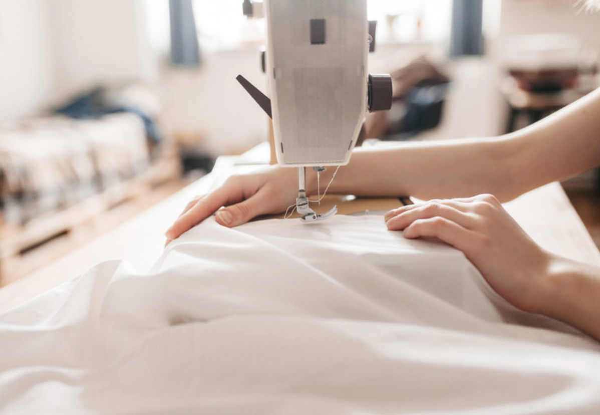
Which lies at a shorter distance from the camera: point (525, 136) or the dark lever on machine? dark lever on machine
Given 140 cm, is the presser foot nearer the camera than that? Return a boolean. True
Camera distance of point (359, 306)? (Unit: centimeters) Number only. 50.2
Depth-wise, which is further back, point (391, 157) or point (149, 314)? point (391, 157)
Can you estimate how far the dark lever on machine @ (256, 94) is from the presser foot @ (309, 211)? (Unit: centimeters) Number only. 12.0
